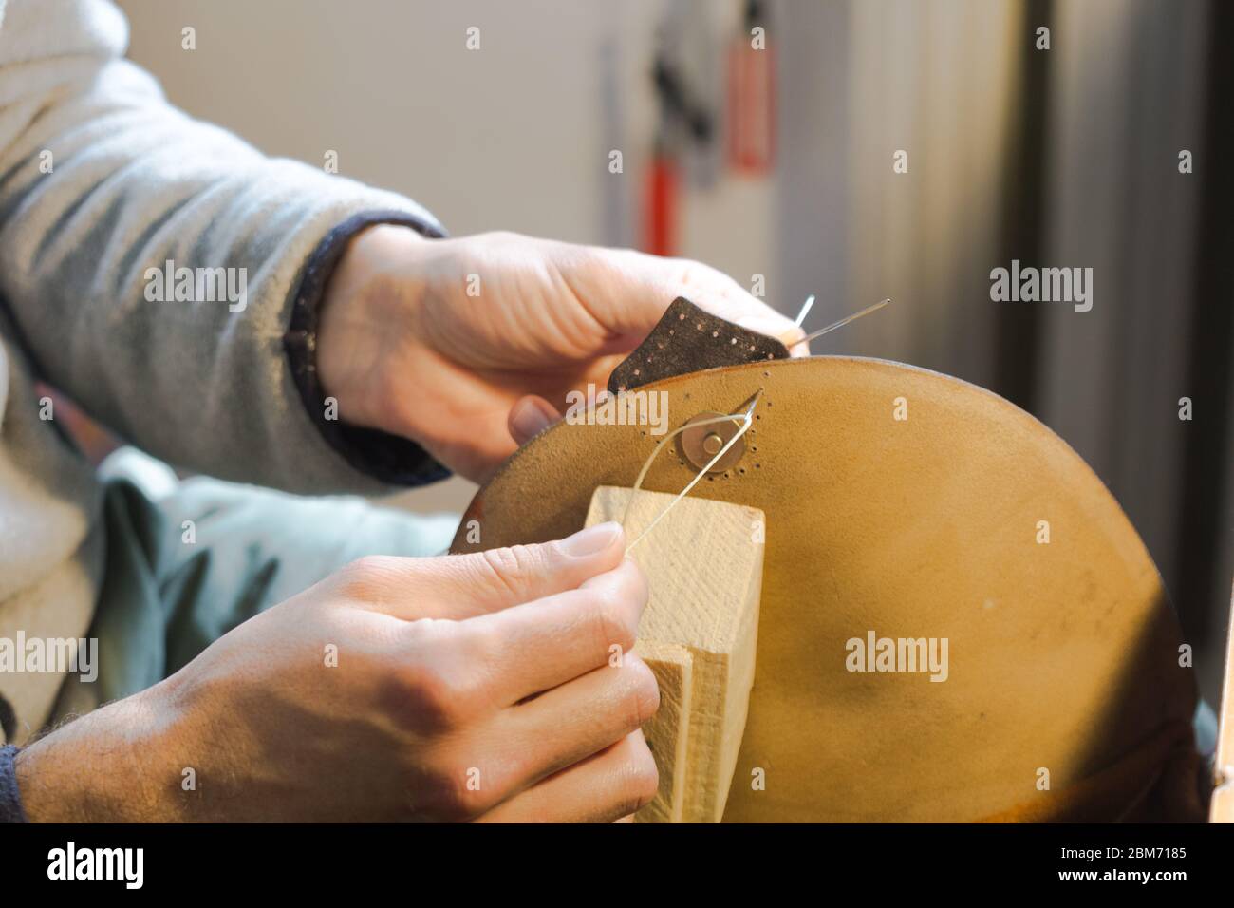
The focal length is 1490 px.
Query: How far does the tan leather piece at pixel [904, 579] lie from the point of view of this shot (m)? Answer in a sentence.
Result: In this image, the depth of the tan leather piece at pixel [904, 579] is roughly 0.368 metres.
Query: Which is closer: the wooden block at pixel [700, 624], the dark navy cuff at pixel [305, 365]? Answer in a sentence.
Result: Comparing how far the wooden block at pixel [700, 624] and the dark navy cuff at pixel [305, 365] are from the camera, the nearer is the wooden block.
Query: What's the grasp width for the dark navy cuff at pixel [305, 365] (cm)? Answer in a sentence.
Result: The estimated width of the dark navy cuff at pixel [305, 365] is 8.2 centimetres.
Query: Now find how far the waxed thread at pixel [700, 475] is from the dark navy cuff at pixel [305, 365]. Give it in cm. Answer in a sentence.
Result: A string stretched from the dark navy cuff at pixel [305, 365] to the waxed thread at pixel [700, 475] would measure 17.9 centimetres.
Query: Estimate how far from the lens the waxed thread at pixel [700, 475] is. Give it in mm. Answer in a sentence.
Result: Measured from the camera, the waxed thread at pixel [700, 475] is 361 millimetres away.
